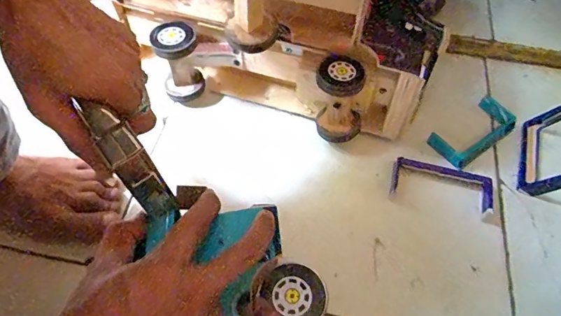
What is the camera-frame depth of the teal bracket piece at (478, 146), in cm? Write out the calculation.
Opposite edges: (441, 155), (504, 107)
Physical span parallel to the image plane ≈ 9.9 cm
Span in the image = √((504 - 441)² + (155 - 107)²) = 79 px
Focal length ≈ 420 px
Depth = focal length × physical span / span in the image = 420 × 9.9 / 79 = 52.6 cm
